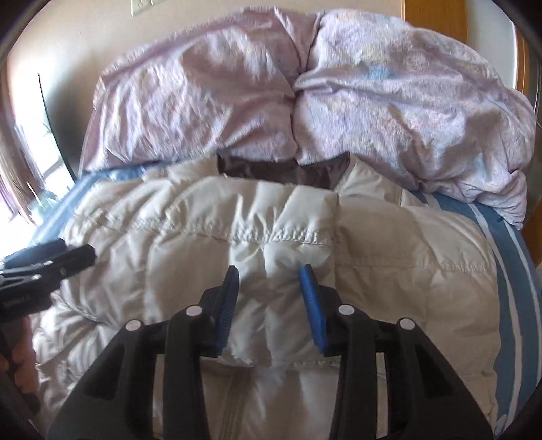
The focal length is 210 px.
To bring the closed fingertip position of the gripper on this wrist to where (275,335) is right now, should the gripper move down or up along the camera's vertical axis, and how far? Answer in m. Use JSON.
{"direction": "down", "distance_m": 0.035}

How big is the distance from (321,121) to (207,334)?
1.003 ft

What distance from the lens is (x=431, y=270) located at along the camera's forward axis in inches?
5.31

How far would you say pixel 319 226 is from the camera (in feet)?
0.451

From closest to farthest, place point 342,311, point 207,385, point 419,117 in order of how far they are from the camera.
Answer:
point 342,311 < point 207,385 < point 419,117

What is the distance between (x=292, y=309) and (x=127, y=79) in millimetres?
564

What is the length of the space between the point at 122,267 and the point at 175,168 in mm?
205

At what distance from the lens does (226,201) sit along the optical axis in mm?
168

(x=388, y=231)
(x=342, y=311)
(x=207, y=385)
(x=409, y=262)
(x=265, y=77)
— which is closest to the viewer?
(x=342, y=311)

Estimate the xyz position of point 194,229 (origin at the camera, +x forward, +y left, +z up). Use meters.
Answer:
(0.156, 0.059, -0.007)

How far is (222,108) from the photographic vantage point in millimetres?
280

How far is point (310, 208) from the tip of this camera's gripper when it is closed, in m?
0.057

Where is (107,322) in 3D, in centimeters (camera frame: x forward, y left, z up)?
(11.7, 13.5, -8.4)

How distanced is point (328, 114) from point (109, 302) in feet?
1.145

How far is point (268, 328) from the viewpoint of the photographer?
0.118 meters

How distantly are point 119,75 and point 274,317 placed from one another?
622 millimetres

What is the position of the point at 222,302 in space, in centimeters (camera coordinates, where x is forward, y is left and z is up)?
(8.5, 2.1, -3.6)

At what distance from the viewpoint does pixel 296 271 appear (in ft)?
0.414

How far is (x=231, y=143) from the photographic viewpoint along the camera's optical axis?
0.998ft

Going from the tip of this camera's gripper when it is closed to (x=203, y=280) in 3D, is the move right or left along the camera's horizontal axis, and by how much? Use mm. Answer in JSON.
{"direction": "left", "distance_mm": 47}

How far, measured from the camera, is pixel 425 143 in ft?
0.769

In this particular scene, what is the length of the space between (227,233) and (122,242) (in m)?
0.104

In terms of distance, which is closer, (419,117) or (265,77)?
(419,117)

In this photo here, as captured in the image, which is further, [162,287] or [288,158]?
[288,158]

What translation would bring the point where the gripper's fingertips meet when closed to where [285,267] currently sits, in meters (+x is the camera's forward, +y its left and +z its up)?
(-0.002, -0.008, 0.008)

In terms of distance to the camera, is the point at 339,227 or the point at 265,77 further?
the point at 265,77

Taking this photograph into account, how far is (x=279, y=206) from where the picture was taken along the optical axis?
0.515 feet
